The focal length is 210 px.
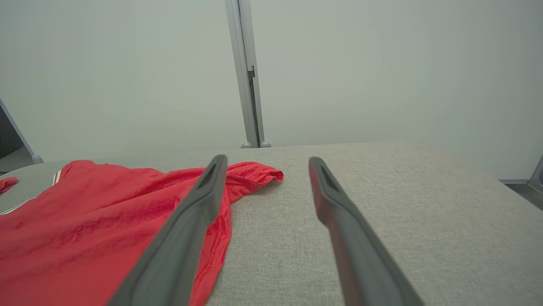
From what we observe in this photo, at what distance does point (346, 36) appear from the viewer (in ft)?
1.889

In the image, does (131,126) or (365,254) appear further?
(131,126)

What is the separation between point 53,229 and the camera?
0.247 m

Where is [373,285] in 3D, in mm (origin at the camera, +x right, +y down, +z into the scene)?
(28, 36, 55)

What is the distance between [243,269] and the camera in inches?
7.96

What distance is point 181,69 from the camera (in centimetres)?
66.4

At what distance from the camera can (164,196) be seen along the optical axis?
276mm

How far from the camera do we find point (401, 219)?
240 mm

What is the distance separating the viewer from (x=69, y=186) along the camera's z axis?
321mm

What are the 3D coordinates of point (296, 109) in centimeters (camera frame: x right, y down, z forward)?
(9.0, -13.9, 69.5)

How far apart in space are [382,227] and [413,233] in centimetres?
3.2

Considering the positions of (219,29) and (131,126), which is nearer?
(219,29)

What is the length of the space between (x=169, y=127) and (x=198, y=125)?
0.378 feet

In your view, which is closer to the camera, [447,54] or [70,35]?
[447,54]

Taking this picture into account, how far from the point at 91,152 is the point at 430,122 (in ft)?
4.293

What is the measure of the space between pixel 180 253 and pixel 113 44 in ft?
2.746

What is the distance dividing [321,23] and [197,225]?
647mm

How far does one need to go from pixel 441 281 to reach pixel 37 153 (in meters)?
1.417

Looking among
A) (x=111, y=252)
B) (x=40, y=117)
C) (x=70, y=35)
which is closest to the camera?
(x=111, y=252)

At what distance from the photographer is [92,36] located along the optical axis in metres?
0.634

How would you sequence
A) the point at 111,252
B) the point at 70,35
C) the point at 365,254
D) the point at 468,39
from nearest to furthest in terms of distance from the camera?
the point at 365,254, the point at 111,252, the point at 468,39, the point at 70,35

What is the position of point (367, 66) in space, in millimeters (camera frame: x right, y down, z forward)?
(289, -253, 608)

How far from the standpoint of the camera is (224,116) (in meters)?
0.728
